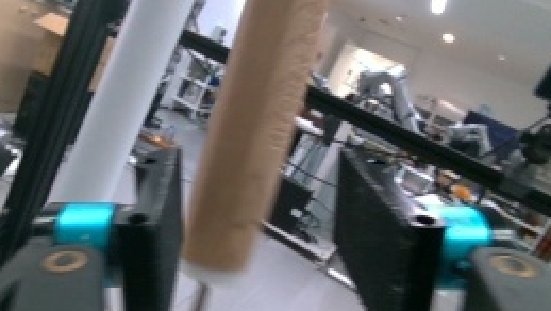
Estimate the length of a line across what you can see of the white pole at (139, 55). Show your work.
Physical size ≈ 1.7 cm
Edge pixels: (116, 46), (165, 66)
Apparent size = √((165 − 116)² + (66 − 46)²) = 53 px
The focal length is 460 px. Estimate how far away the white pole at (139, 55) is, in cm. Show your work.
Depth = focal length × physical size / apparent size = 460 × 1.7 / 53 = 14.8 cm
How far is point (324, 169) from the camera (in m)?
3.288
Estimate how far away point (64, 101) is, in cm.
108.1
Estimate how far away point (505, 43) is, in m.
4.753
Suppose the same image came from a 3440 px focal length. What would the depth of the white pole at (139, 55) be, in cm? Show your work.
Depth = focal length × physical size / apparent size = 3440 × 1.7 / 53 = 110.3 cm
